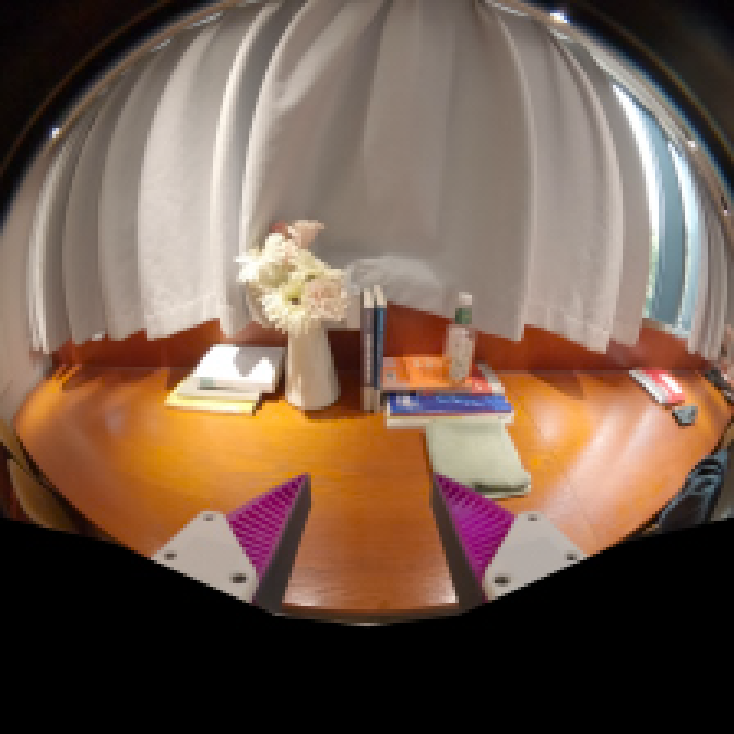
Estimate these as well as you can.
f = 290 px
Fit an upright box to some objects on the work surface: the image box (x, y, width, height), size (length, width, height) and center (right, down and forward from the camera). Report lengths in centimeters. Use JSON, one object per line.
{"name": "green folded cloth", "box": [426, 419, 105, 79], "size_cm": [18.4, 17.7, 1.5], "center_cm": [20.4, 17.0, 49.5]}

